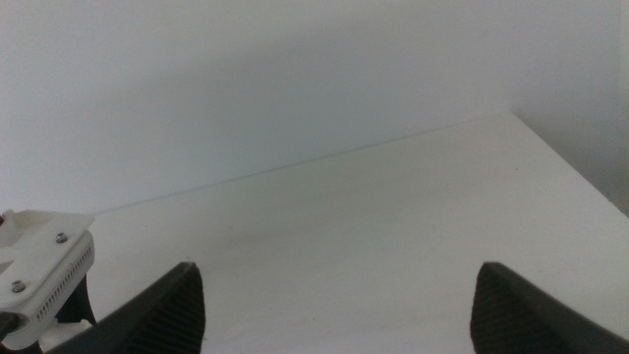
- Tell the distance of the fingers tips to the white bracket. Use inches.
= 9.3
